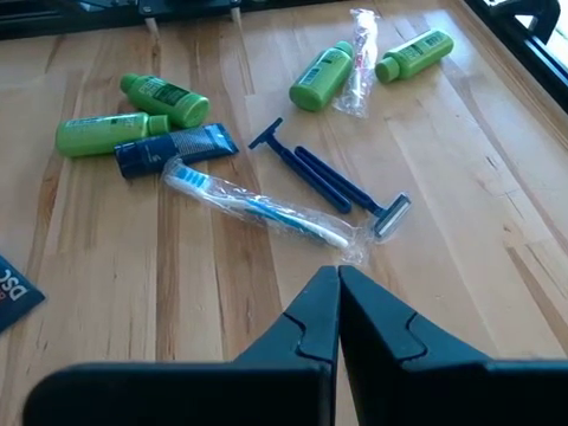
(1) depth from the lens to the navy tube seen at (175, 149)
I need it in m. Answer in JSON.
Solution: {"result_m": 0.341}
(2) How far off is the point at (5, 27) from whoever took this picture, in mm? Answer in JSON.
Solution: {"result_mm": 489}
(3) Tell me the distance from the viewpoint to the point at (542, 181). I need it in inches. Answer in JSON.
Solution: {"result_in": 12.6}
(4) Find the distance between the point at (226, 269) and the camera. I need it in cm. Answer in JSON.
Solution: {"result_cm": 29.1}
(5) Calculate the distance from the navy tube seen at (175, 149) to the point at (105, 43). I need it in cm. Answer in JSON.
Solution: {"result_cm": 24.3}
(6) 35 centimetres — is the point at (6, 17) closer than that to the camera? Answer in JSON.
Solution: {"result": false}
